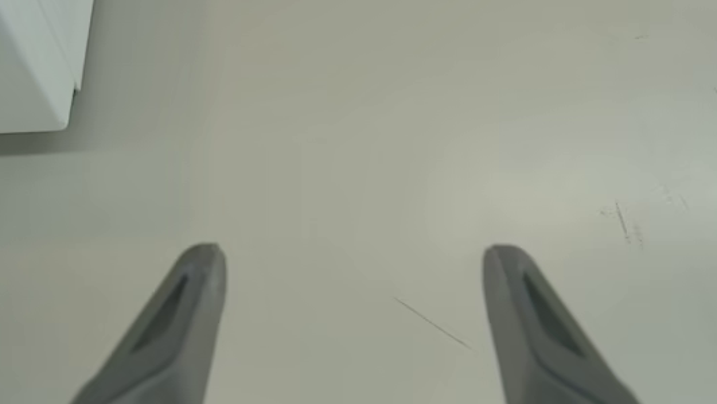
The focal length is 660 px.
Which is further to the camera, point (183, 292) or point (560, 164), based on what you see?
point (560, 164)

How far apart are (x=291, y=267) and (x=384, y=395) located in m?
0.107

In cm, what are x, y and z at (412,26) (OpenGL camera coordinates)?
(4.3, 15.0, -58.2)

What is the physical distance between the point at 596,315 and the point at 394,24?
296 mm

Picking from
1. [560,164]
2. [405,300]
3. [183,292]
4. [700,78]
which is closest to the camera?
[183,292]

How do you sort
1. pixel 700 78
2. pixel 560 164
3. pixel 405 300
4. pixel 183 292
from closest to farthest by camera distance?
pixel 183 292, pixel 405 300, pixel 560 164, pixel 700 78

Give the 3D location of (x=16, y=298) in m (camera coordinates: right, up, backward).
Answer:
(-0.225, -0.062, -0.414)

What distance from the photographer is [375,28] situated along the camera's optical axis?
57.7 cm

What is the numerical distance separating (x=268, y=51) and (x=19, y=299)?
10.83 inches

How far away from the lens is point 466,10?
598 mm

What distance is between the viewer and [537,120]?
0.534m

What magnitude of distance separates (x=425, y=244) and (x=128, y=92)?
261 mm

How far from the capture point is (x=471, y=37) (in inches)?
22.81

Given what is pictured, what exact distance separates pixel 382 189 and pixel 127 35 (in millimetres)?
256

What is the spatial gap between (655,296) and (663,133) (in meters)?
0.149

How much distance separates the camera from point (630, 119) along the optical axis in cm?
54.1

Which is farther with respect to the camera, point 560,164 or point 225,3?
point 225,3

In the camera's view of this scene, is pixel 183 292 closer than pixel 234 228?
Yes

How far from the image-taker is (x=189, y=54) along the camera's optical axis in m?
0.545

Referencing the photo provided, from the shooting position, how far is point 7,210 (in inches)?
17.63

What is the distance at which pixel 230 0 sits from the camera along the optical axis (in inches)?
22.95

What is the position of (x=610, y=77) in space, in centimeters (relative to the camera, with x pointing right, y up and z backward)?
(20.5, 10.3, -56.5)

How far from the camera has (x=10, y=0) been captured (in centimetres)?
37.4
